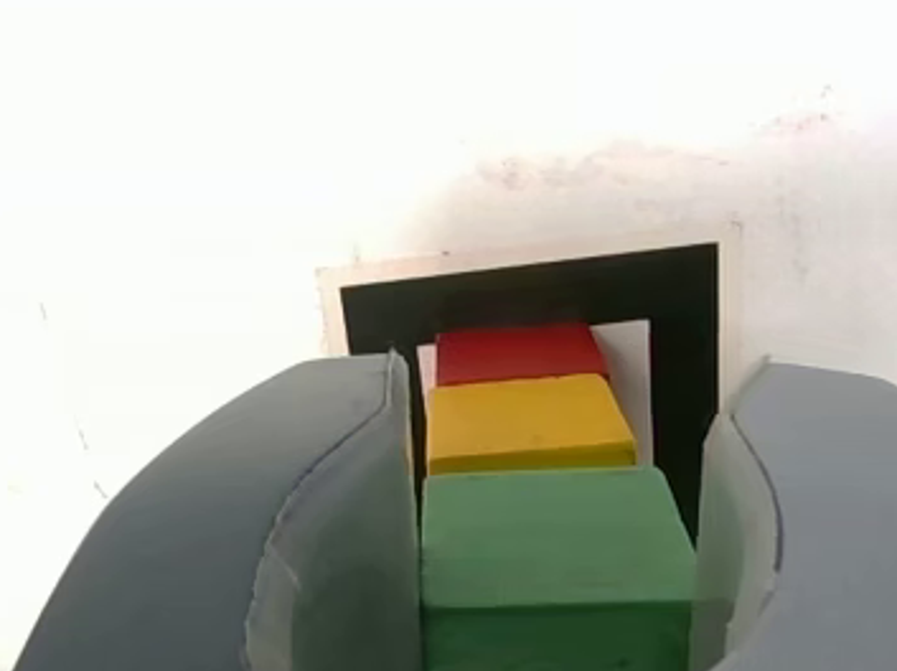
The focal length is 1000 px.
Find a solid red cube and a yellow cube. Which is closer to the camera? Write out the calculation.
Solid red cube: pixel (478, 354), depth ≈ 24.4 cm
Yellow cube: pixel (519, 423), depth ≈ 19.8 cm
Depths: 19.8 < 24.4
Answer: yellow cube
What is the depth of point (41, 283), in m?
0.26
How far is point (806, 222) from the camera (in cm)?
24.9
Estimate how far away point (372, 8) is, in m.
0.23
